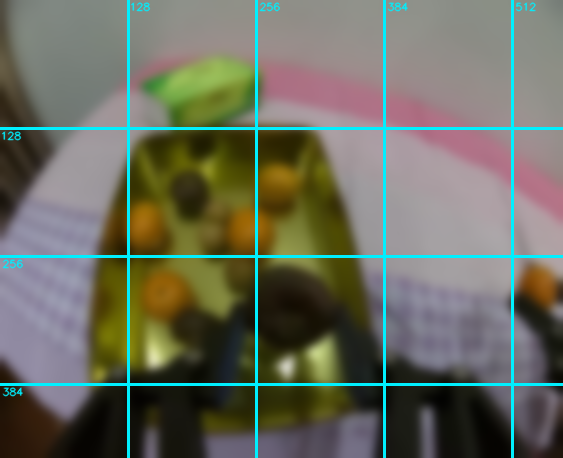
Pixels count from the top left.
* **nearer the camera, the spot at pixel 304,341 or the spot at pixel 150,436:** spot at pixel 304,341
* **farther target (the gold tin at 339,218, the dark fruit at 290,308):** gold tin
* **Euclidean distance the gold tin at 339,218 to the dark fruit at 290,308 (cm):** 11
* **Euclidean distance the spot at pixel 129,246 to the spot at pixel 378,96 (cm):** 46
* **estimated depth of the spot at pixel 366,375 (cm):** 7
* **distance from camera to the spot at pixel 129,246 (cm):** 19
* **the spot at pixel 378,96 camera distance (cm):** 40
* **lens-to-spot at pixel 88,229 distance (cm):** 20
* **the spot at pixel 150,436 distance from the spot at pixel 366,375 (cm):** 17
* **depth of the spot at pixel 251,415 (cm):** 14
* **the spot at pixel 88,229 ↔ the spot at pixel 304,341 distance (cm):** 24
